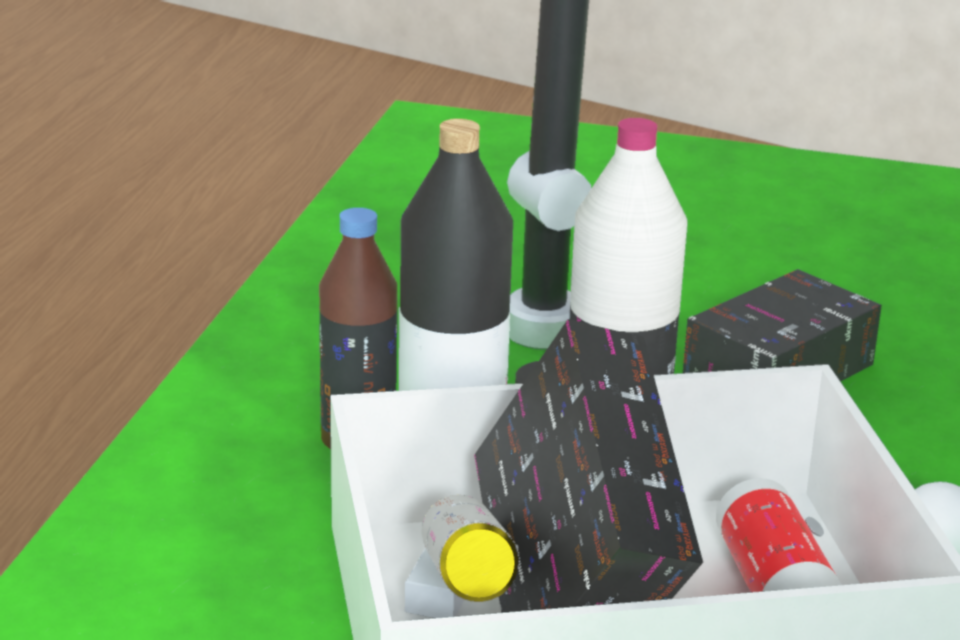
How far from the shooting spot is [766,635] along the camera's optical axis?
4.141ft

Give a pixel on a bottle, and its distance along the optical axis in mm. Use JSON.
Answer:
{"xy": [455, 272], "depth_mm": 1462}

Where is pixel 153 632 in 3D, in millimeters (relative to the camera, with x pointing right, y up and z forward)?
(-238, -228, 1393)

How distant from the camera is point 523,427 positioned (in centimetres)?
138.6

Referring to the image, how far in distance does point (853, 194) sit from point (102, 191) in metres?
2.109

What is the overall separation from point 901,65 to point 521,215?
214.2cm

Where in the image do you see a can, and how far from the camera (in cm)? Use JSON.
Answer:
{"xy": [469, 548], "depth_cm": 125.9}

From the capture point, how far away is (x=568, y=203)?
68.22 inches

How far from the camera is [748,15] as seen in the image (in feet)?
13.539

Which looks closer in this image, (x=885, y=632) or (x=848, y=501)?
(x=885, y=632)

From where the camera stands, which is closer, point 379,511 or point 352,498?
point 352,498

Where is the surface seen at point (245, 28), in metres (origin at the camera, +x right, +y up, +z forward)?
(-0.588, 0.731, 4.794)

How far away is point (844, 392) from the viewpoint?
1.494 m

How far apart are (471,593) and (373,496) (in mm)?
261

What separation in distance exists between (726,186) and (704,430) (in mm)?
669

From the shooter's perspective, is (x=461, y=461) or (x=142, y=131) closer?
(x=461, y=461)

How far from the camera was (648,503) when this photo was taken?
126.1 cm

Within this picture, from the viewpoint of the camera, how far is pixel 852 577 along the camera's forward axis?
147.5 centimetres

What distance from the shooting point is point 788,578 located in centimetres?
137.3
